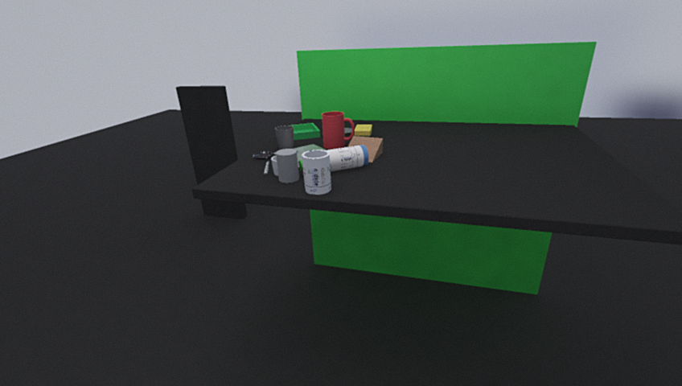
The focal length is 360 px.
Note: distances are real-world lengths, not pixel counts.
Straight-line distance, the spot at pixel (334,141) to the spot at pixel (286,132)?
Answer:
6.4 inches
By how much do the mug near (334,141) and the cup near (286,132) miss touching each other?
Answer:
3.9 inches
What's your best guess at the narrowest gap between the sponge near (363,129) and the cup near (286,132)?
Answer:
9.3 inches
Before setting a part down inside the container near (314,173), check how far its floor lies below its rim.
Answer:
3.6 inches
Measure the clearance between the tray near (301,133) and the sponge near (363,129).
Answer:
5.2 inches
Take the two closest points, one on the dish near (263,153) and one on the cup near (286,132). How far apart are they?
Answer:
1.8 inches
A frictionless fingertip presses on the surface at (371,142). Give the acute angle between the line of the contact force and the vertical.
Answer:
26°
